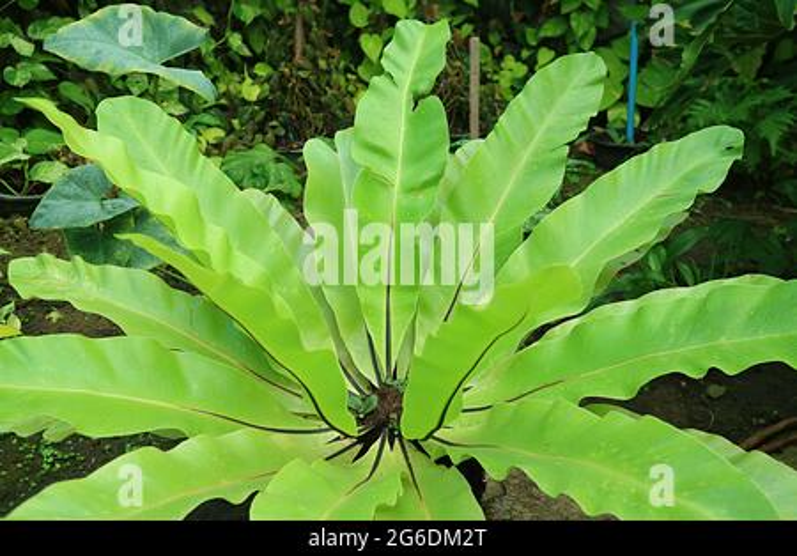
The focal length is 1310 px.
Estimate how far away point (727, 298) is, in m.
1.809
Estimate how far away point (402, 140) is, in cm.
200.2
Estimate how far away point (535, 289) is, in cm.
158.0
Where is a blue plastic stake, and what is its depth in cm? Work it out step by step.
Pixel: (633, 84)
Opposite edges: (629, 142), (634, 22)
Size in pixels = √((634 − 629)² + (142 − 22)²) = 120 px
Physical size ≈ 38.0 cm
Distance from the camera = focal length × physical size / size in pixels = 1310 × 38.0 / 120 = 414.8 cm
